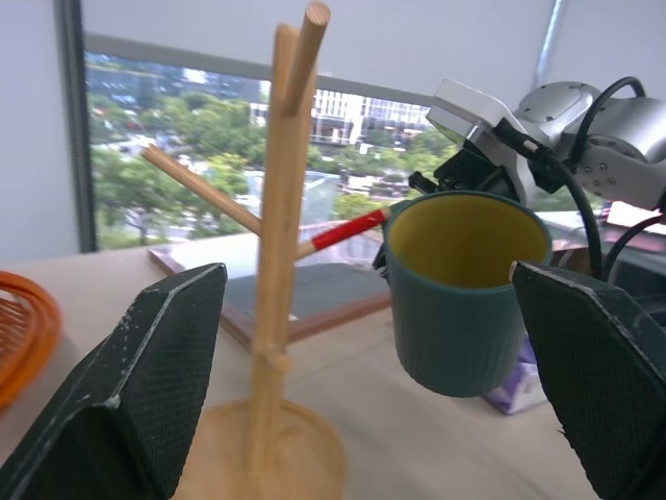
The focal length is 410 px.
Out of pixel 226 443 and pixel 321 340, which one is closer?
pixel 226 443

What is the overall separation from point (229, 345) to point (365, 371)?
5.71 inches

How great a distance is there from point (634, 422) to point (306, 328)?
1.380 feet

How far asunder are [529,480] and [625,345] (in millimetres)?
317

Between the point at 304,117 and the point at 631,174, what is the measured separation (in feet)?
0.813

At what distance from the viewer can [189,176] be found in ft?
0.744

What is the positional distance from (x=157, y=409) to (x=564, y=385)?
7.4cm

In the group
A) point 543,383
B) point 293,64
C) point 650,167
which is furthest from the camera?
point 650,167

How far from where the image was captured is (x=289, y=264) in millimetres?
222

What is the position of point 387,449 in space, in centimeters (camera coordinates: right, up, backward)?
(4.4, -15.9, -32.6)

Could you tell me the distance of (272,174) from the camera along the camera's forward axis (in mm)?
200

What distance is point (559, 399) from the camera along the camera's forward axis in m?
0.081

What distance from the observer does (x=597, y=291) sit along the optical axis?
73 millimetres

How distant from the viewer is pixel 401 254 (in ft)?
0.740

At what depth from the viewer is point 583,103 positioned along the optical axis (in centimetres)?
31.3

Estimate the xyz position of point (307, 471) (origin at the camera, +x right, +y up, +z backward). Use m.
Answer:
(-0.018, -0.153, -0.283)

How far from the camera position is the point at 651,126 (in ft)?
0.925

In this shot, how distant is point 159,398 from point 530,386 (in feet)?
1.312

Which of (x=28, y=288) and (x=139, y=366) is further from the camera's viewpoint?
(x=28, y=288)

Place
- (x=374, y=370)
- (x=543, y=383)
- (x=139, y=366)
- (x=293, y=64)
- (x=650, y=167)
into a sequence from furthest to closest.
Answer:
(x=374, y=370)
(x=650, y=167)
(x=293, y=64)
(x=543, y=383)
(x=139, y=366)

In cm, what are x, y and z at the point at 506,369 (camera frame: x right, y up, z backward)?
(10.1, -6.9, -23.7)

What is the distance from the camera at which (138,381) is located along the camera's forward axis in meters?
0.060

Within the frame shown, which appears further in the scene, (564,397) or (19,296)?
(19,296)
